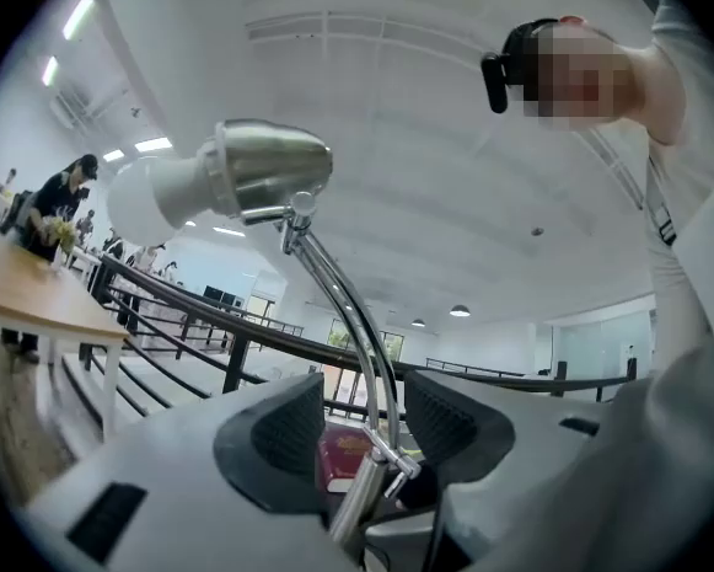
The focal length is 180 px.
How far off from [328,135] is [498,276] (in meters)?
5.217

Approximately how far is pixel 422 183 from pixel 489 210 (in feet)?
4.440

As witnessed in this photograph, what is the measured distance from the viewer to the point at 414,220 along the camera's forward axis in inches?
145.74

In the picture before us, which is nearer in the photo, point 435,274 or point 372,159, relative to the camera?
point 372,159

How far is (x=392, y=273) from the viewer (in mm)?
5919

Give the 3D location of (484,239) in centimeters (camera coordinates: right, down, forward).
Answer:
(275.1, -101.4, 344.6)

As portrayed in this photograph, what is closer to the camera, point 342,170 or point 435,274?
point 342,170

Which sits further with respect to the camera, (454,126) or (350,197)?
(350,197)

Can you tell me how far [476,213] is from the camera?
2961mm

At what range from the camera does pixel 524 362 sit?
342.0 centimetres

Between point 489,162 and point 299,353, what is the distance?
3231mm

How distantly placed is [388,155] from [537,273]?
14.234 ft

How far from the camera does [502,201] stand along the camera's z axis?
98.24 inches

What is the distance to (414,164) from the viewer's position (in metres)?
2.518

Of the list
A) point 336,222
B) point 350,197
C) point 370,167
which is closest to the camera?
point 370,167

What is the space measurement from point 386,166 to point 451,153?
1.046 metres

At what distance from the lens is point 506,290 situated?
437.8 cm

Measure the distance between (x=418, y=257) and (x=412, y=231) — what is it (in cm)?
99.7

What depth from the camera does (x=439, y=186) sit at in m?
2.747

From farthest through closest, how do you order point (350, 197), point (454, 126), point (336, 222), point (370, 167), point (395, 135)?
1. point (336, 222)
2. point (350, 197)
3. point (370, 167)
4. point (395, 135)
5. point (454, 126)

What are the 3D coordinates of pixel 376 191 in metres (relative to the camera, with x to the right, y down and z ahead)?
(0.363, -1.800, 3.278)

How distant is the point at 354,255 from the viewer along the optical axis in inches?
219.89

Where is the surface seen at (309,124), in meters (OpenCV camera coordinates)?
(-0.734, -2.389, 2.208)
